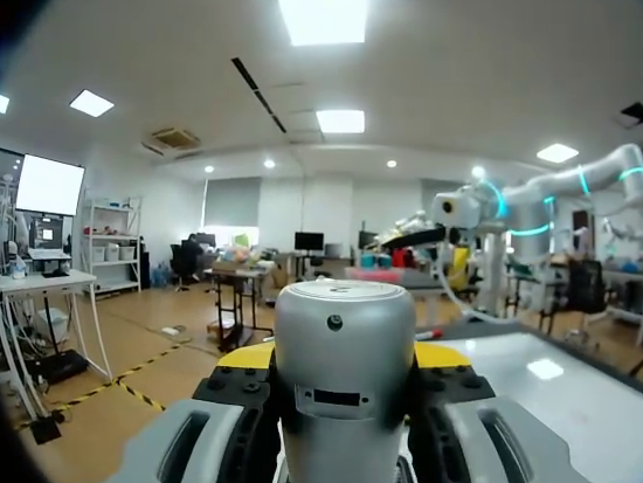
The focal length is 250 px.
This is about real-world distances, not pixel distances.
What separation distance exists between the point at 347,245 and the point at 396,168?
1798 mm

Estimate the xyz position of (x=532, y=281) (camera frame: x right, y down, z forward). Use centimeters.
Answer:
(180.3, 36.0, 154.6)

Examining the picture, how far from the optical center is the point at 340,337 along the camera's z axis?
70 mm

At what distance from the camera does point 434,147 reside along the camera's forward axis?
3.577 metres

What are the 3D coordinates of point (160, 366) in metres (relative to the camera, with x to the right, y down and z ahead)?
(-1.312, 0.985, 1.485)

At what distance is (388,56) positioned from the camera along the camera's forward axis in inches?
66.93

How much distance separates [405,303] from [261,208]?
17.075 ft

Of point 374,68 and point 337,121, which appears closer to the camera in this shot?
point 374,68

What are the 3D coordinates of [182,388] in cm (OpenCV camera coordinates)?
(-98.1, 99.9, 128.5)

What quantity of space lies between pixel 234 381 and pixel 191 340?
2.574 meters

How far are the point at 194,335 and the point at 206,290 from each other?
2.342 m

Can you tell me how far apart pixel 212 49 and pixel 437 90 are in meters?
2.300

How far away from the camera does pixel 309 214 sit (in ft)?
16.341

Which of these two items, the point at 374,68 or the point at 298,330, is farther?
the point at 374,68

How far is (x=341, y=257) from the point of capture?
4838 mm

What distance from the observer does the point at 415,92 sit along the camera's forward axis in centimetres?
221.7

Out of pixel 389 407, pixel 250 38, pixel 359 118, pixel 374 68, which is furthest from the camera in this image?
pixel 359 118

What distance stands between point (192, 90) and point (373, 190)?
380.8cm

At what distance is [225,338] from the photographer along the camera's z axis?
2070mm

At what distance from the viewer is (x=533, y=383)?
10.09 inches

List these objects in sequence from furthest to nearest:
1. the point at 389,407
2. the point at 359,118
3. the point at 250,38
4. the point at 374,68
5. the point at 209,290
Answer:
the point at 209,290 > the point at 359,118 > the point at 374,68 > the point at 250,38 > the point at 389,407

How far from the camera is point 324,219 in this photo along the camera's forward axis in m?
4.952

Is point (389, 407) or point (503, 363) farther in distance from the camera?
point (503, 363)
